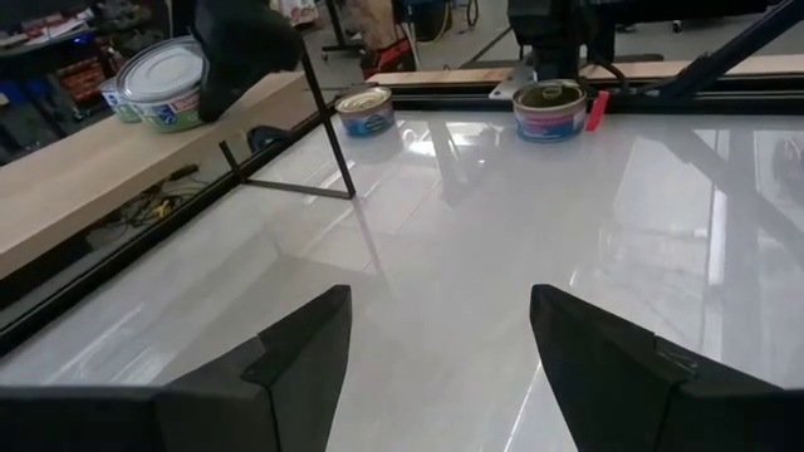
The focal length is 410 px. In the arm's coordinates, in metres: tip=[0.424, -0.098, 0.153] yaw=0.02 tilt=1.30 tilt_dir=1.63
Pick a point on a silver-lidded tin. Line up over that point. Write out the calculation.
Silver-lidded tin: at (562, 119)
Where the gripper would land: below the picture
Gap right in the picture ≈ 0.150 m
Gap up in the picture ≈ 0.368 m
Picture right, in the arm's axes = (cos(yaw), sin(yaw)) = (cos(0.02), sin(0.02)) = (1.000, 0.020)
Picture up, in the arm's axes = (-sin(yaw), cos(yaw)) = (-0.020, 1.000)
Move = gap right · picture right + gap up · picture up = 0.150 · (1.000, 0.020) + 0.368 · (-0.020, 1.000) = (0.143, 0.371) m
Target = tip + move = (0.424, -0.098) + (0.143, 0.371) = (0.567, 0.273) m
Length of the move = √(0.143² + 0.371²) = 0.398 m
Lined up before moving (within 0.02 m)? 0.398 ≥ 0.02, so no
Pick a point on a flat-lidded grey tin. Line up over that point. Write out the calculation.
Flat-lidded grey tin: at (160, 75)
Where the gripper would land: below the picture
Gap right in the picture ≈ -0.203 m
Gap up in the picture ≈ 0.252 m
Picture right, in the arm's axes = (cos(yaw), sin(yaw)) = (cos(0.02), sin(0.02)) = (1.000, 0.020)
Picture up, in the arm's axes = (-sin(yaw), cos(yaw)) = (-0.020, 1.000)
Move = gap right · picture right + gap up · picture up = -0.203 · (1.000, 0.020) + 0.252 · (-0.020, 1.000) = (-0.208, 0.248) m
Target = tip + move = (0.424, -0.098) + (-0.208, 0.248) = (0.216, 0.150) m
Length of the move = √((-0.208)² + 0.248²) = 0.324 m
Lined up before moving (within 0.02 m)? 0.324 ≥ 0.02, so no
